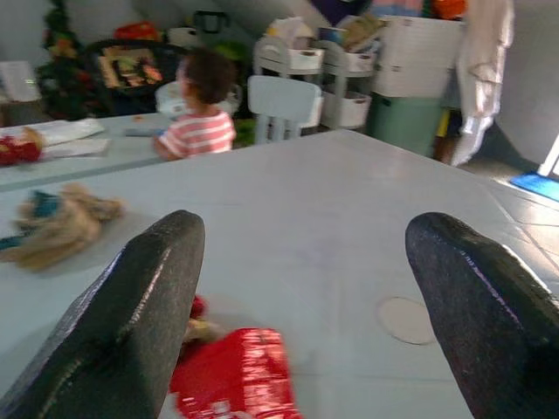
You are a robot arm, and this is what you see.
camera-to-red packet located at x=231, y=384 distance (cm):
19
sensor-to-point at x=445, y=302 distance (cm):
8
camera depth of the point at x=239, y=382 (cm):
19
depth to the point at x=470, y=271 (cm):
7
camera depth of the point at x=85, y=262 (cm):
30
